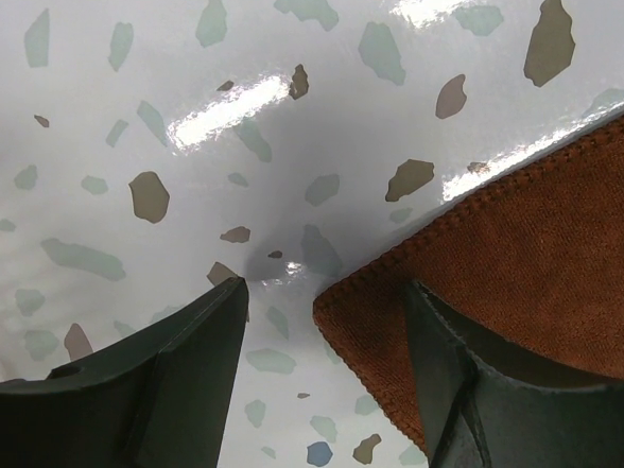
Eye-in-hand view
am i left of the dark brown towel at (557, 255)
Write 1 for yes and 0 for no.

1

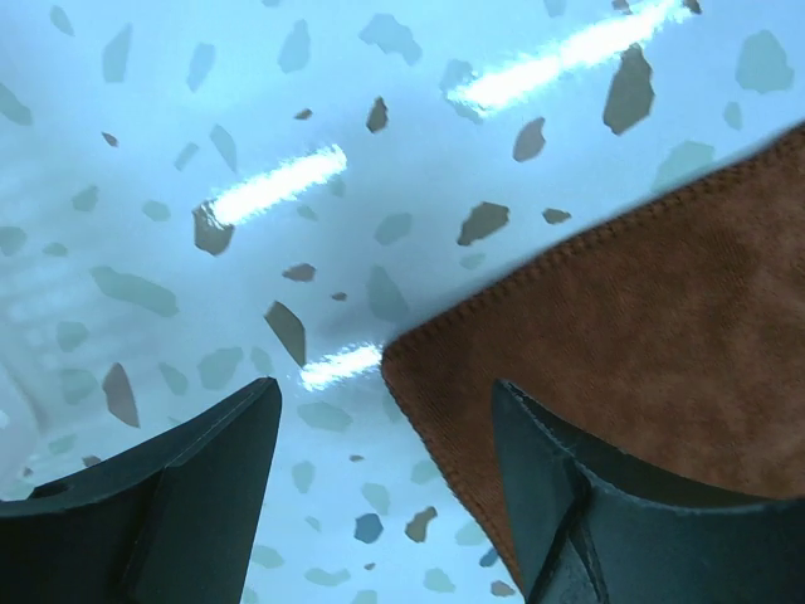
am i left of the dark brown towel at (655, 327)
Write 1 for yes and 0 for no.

1

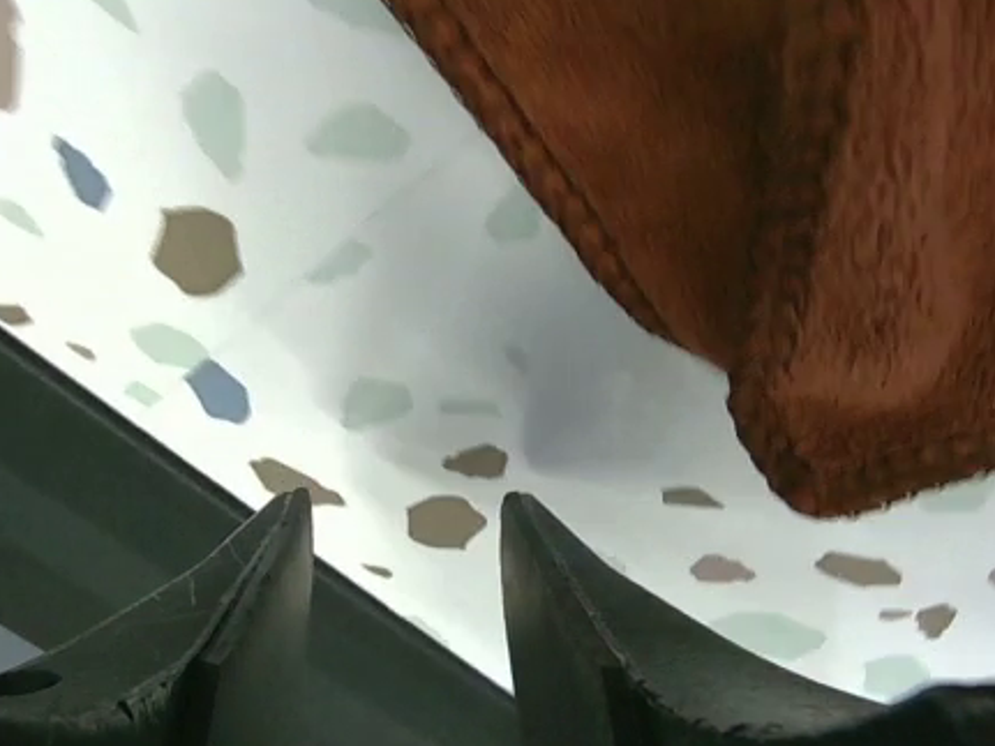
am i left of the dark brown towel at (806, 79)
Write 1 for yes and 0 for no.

1

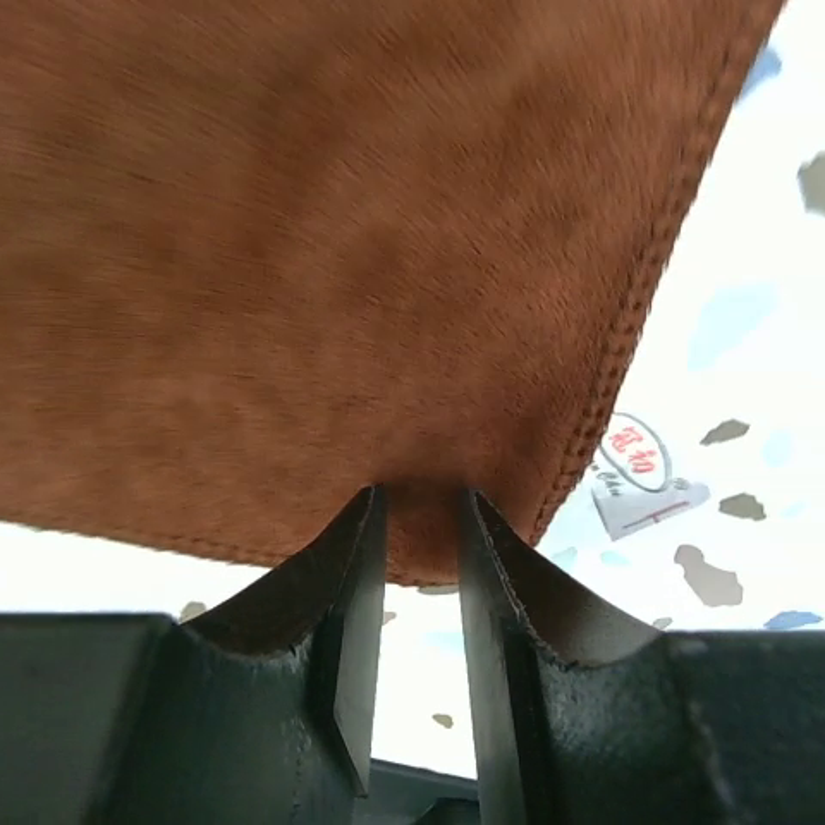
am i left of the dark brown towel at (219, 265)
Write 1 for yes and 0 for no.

0

